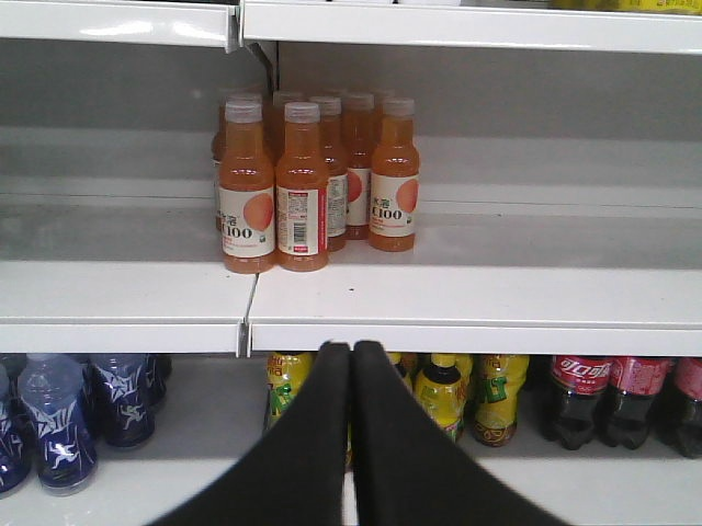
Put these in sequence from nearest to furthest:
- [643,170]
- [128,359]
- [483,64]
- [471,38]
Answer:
1. [471,38]
2. [128,359]
3. [483,64]
4. [643,170]

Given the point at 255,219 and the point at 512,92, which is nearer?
the point at 255,219

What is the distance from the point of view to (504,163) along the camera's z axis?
33.88 inches

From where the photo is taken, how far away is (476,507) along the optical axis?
61mm

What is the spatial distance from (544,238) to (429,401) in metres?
0.298

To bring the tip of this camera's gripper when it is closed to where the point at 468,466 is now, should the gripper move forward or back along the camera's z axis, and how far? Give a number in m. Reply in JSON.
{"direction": "back", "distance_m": 0.048}

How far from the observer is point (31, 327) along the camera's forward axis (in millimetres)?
539

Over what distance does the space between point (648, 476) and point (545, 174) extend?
18.28 inches

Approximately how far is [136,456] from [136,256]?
11.81 inches

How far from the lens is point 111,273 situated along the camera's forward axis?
64.4cm

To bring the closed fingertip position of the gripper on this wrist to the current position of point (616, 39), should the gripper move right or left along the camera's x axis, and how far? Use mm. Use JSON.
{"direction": "right", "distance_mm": 221}

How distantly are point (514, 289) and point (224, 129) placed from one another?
411 millimetres

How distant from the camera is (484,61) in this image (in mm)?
797

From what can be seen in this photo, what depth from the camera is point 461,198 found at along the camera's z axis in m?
0.879

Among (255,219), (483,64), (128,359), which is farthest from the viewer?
(483,64)

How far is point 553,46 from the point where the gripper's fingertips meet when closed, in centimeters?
41.0

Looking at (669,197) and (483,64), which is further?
(669,197)

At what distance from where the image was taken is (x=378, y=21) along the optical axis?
1.439 ft

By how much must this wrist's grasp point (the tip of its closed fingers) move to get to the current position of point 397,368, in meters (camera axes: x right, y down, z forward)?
(0.061, 0.124, 0.563)

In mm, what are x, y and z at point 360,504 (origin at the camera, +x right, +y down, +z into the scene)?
(2, 40, 85)

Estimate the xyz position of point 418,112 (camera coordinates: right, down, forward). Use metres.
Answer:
(0.106, -0.204, 0.825)

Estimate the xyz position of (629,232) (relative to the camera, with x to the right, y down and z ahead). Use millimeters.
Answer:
(423, -20, 825)

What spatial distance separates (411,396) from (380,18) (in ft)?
1.328

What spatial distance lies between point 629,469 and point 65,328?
763mm

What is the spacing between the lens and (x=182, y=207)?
2.802 feet

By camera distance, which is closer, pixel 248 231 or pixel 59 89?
pixel 248 231

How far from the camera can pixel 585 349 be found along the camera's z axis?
0.581 metres
